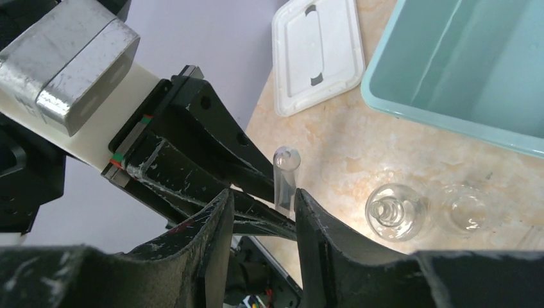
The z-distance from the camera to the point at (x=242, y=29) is 66 centimeters.
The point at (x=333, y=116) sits 53 centimeters from the camera.
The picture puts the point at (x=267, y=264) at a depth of 56 centimeters.
